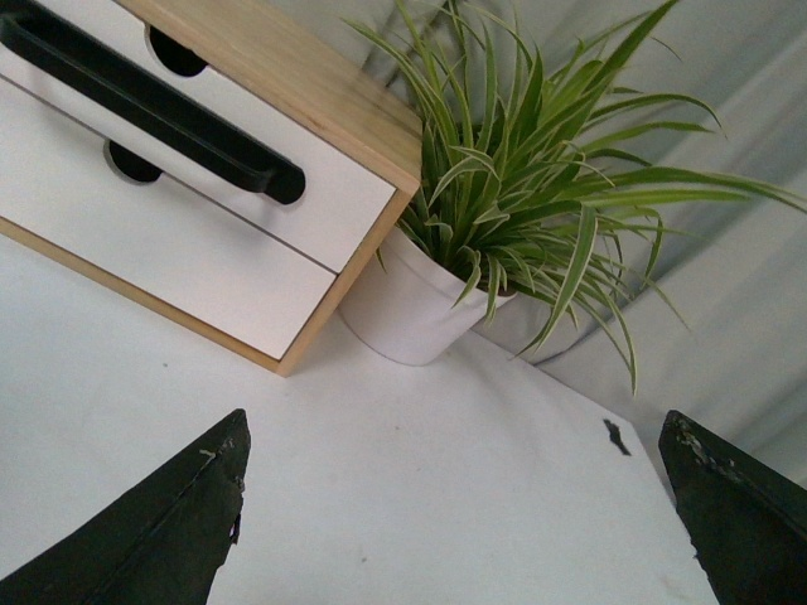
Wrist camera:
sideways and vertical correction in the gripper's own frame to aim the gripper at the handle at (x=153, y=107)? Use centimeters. 15.7 cm left, 2.5 cm up
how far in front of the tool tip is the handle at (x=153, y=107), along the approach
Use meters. 0.237 m
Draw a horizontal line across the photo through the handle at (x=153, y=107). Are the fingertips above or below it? below
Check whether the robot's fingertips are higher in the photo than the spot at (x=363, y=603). yes
